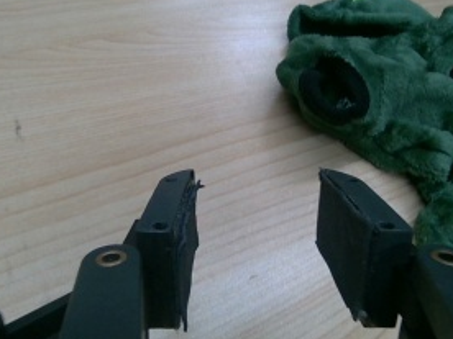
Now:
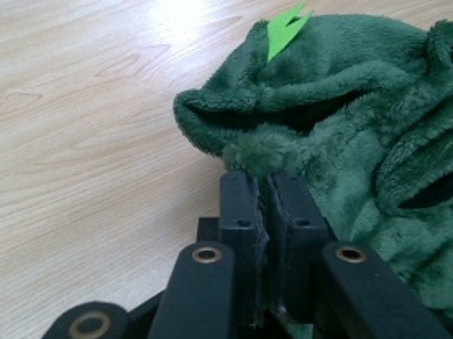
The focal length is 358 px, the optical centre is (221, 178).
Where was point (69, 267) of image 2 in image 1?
[211, 88]
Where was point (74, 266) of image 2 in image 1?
[215, 88]
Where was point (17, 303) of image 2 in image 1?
[172, 100]
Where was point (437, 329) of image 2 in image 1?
on the gripper
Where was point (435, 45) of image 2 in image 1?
moved
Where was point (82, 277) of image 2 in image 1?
[221, 96]
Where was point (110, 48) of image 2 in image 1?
out of view
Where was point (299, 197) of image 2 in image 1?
on the gripper
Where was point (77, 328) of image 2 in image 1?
on the gripper
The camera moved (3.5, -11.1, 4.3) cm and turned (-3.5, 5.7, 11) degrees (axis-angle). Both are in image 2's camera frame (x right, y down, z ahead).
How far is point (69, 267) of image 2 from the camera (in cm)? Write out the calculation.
Match in image 1: (211, 88)
Lens distortion: small
With the camera's turn undone = (211, 88) rotated by (3.5, -5.7, -11) degrees = (155, 71)
Disparity in y = 71 − 267 = -196 px
Pixels from centre = 71 − 178 = -107 px
Depth = (focal length × move down − pixels from centre × move ahead) ÷ disparity = (358 × (-11.1) − (-107) × 4.3) ÷ (-196) = (-3973.8 − (-460.1)) ÷ (-196) = -3513.7 ÷ (-196) = 17.9 cm
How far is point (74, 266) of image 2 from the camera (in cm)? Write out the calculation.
Match in image 1: (215, 88)
Lens distortion: small
With the camera's turn undone = (215, 88) rotated by (3.5, -5.7, -11) degrees = (159, 70)
Disparity in y = 70 − 266 = -196 px
Pixels from centre = 70 − 178 = -108 px
Depth = (focal length × move down − pixels from centre × move ahead) ÷ disparity = (358 × (-11.1) − (-108) × 4.3) ÷ (-196) = (-3973.8 − (-464.4)) ÷ (-196) = -3509.4 ÷ (-196) = 17.9 cm
